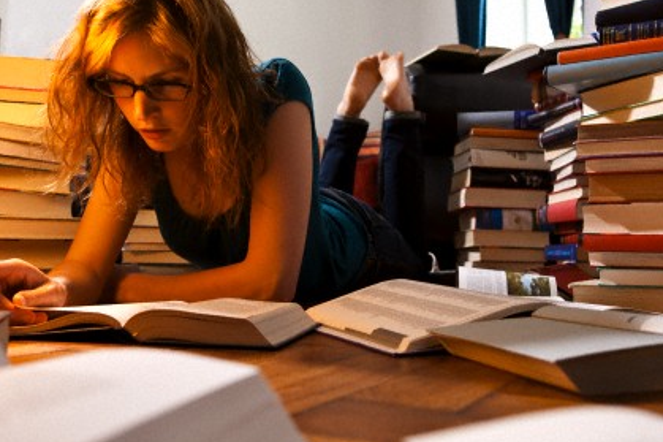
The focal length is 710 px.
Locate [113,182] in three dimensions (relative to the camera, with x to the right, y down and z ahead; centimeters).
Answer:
(-42, -7, 137)

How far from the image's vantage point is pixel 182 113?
1170mm

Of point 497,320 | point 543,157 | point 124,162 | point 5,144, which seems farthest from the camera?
point 543,157

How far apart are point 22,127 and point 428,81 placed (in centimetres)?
124

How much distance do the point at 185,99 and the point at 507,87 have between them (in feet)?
4.68

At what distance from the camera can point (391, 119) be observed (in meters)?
2.04

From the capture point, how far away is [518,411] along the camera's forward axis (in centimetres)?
56

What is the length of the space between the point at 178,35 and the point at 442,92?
52.8 inches

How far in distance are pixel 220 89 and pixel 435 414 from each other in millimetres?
763

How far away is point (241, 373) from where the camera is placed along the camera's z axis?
340 millimetres

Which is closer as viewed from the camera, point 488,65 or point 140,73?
point 140,73

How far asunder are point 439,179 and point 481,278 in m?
1.10

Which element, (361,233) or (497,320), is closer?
(497,320)

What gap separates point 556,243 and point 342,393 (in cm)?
157

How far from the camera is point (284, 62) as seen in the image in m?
1.38

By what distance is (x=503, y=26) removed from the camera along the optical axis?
3784 mm

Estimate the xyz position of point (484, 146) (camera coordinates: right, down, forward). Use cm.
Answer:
(45, -22, 208)

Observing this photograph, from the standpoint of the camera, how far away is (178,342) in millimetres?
859

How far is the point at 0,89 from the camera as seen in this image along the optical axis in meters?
1.68

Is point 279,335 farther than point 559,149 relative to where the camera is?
No

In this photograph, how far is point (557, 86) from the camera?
4.11 ft

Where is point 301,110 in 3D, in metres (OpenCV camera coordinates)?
(-0.06, -0.21, 1.33)

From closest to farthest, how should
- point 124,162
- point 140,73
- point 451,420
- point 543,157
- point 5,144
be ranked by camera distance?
point 451,420, point 140,73, point 124,162, point 5,144, point 543,157
